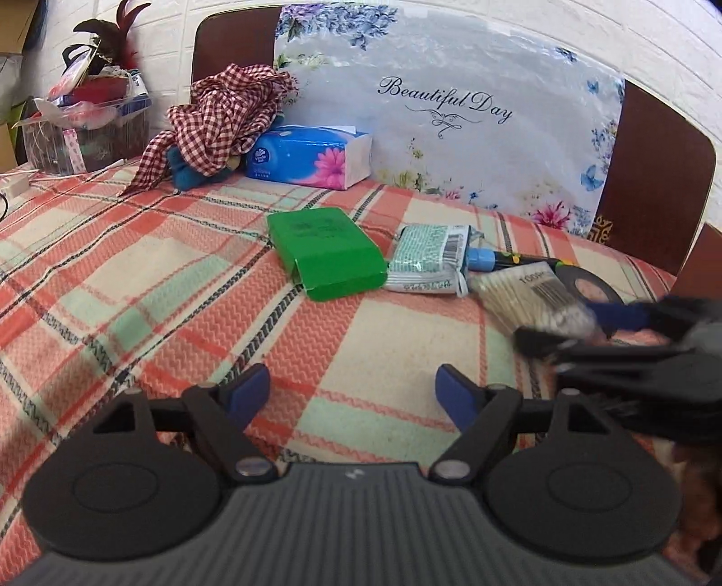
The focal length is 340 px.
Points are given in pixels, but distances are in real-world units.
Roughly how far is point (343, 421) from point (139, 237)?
0.23 m

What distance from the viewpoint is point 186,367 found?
14.6 cm

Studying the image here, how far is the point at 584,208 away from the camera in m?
0.37

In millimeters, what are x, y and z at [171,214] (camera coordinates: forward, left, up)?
(276, 168, 71)

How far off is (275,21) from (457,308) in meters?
0.45

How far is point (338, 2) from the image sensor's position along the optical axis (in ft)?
1.07

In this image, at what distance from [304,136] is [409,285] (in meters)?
0.24

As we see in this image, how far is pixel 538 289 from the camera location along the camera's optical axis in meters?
0.19

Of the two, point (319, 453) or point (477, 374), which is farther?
point (477, 374)

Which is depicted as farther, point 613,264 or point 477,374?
point 613,264

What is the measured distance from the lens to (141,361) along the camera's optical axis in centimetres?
14.3

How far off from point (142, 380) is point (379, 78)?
1.349 ft

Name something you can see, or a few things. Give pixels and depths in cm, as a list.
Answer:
- glossy green-and-white packet (429,259): 21.2 cm
- blue cap (480,260): 24.9 cm

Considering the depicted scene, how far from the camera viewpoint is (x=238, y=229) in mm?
267

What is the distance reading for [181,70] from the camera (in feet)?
1.43

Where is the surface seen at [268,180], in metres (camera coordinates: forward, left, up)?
(0.378, 0.099, 0.132)

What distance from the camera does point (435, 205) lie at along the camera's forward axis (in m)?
0.36

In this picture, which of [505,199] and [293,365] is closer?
[293,365]
